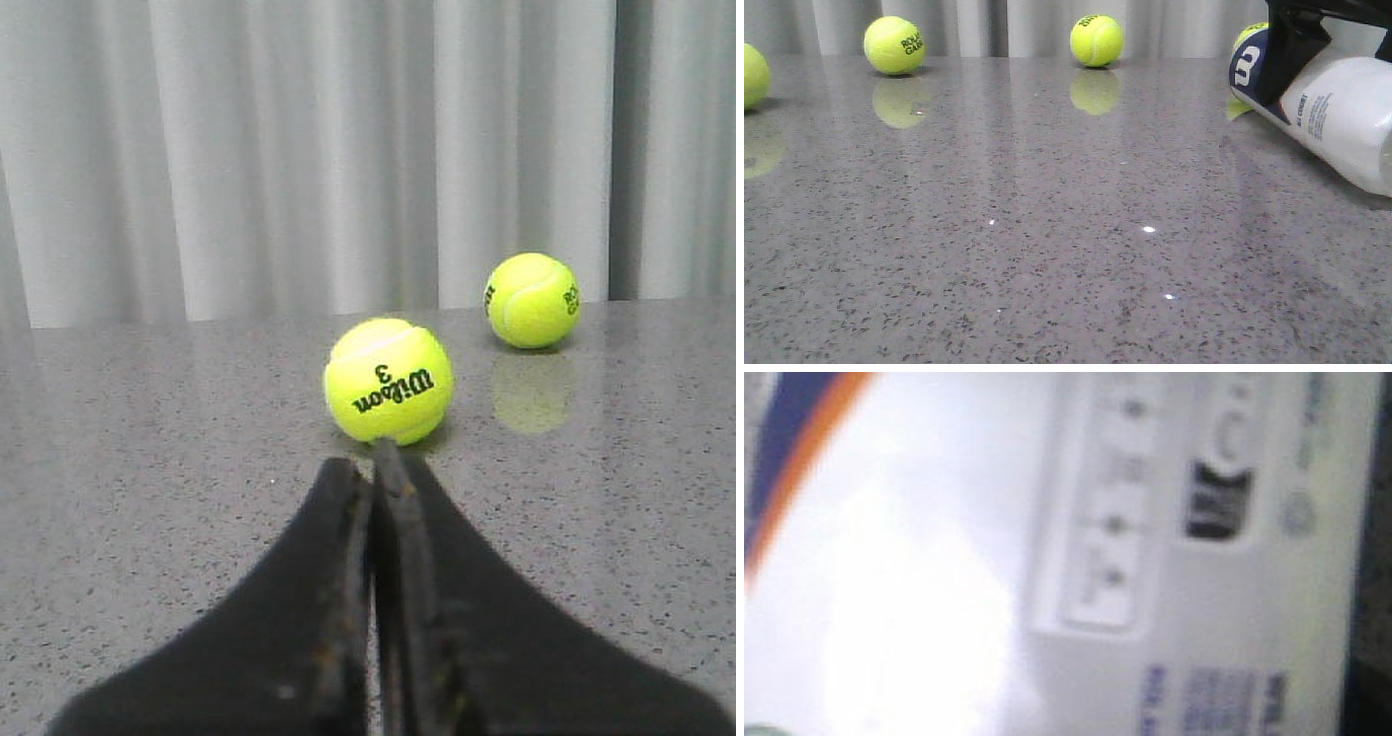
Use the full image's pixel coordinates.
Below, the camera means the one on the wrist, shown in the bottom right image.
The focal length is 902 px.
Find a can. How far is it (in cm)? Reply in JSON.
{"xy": [1069, 533], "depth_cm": 7.5}
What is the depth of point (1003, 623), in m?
0.074
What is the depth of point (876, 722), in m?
0.075
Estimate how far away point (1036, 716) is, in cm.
7.4
